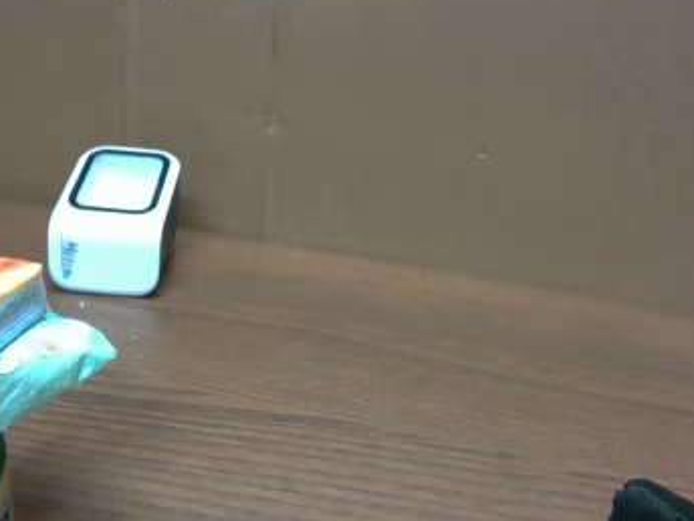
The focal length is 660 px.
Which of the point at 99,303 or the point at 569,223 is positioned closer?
the point at 99,303

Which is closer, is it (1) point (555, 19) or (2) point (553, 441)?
(2) point (553, 441)

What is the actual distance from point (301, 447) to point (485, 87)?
343 millimetres

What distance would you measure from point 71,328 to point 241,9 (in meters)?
0.390

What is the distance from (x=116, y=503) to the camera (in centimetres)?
31.9

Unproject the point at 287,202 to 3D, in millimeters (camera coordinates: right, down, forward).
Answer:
(-58, -55, 628)

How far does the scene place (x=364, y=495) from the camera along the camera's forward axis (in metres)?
0.348

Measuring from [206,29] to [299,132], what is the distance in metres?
0.123

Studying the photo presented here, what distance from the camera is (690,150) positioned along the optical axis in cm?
55.2

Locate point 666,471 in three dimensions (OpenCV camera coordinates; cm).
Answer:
(18.8, 12.5, 39.7)

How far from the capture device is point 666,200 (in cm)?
57.0

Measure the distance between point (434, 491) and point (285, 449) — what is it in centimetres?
8.6

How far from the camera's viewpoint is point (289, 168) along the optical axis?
61.6cm

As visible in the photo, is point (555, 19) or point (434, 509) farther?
point (555, 19)

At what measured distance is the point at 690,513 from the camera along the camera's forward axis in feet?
0.265

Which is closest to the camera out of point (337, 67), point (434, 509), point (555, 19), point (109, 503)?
point (109, 503)

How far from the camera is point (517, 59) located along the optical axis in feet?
1.798

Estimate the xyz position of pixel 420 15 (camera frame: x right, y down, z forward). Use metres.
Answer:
(0.060, -0.202, 0.547)

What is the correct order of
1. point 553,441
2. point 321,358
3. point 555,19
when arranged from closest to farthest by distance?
point 553,441
point 321,358
point 555,19

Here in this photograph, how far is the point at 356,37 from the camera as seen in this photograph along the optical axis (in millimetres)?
561

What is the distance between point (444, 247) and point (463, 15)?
202 millimetres

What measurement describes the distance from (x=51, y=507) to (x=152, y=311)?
20.0cm

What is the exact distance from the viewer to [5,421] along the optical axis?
9.44 inches
